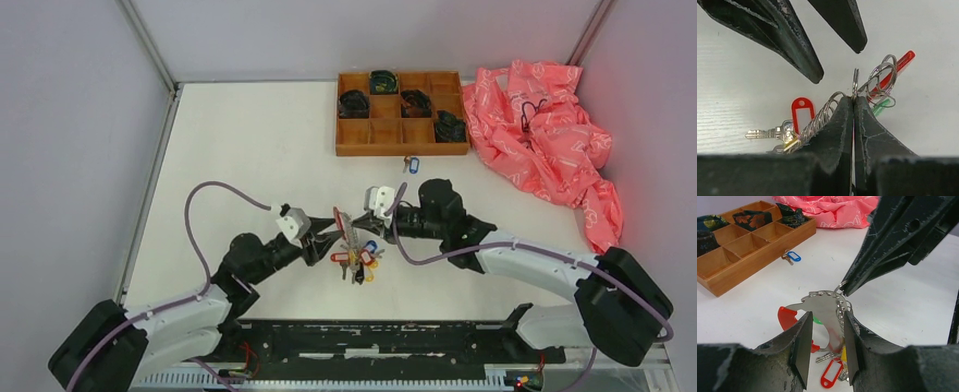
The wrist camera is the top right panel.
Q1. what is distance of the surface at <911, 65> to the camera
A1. About 33.4 cm

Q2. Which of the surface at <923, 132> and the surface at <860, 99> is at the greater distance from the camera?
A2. The surface at <923, 132>

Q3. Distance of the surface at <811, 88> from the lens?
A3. About 31.1 cm

